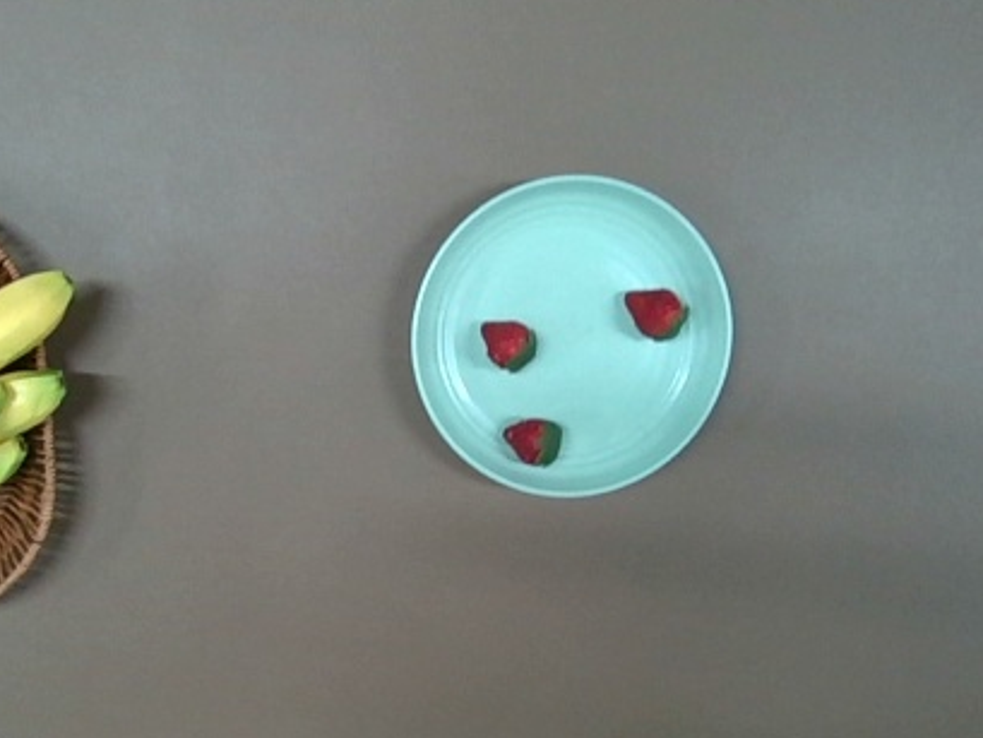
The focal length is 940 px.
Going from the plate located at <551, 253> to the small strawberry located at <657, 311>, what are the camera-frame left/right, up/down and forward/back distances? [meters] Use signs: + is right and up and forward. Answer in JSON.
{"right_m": 0.062, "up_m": -0.039, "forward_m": -0.018}

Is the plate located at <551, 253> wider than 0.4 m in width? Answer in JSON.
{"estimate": false}

